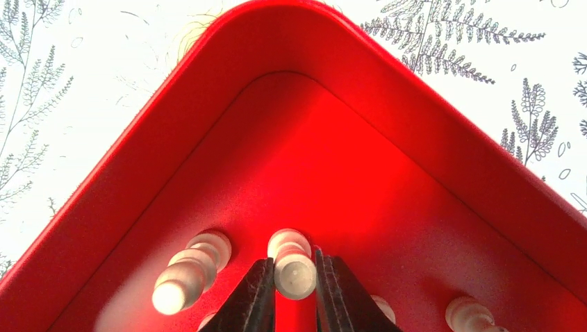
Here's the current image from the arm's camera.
Q: Compute the norm of the vector from the surface at (481, 194) to the surface at (53, 267).
A: 0.126 meters
Q: Estimate depth: the surface at (481, 194).
A: 0.095 meters
Q: What's the length of the vector from the surface at (121, 313) to the surface at (144, 283)?
A: 0.015 meters
Q: Tell which is farther away: the surface at (515, 78) or the surface at (53, 267).
A: the surface at (515, 78)
Q: In this picture, how far from the camera is the surface at (121, 313)?
A: 0.114 meters
Q: Estimate depth: the surface at (466, 186).
A: 0.098 meters
Q: what depth is the surface at (78, 146) at
A: 0.117 meters
